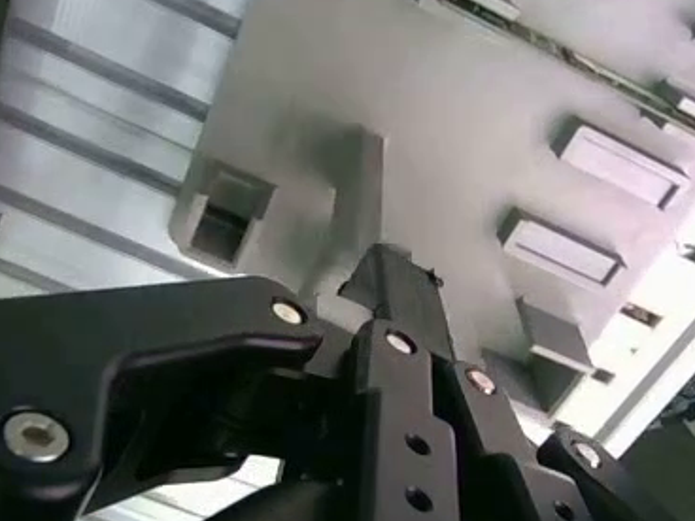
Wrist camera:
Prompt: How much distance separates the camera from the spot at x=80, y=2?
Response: roughly 320 mm

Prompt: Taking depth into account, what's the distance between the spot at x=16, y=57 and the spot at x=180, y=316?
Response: roughly 276 mm

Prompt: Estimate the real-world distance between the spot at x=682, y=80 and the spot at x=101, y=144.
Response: roughly 255 mm

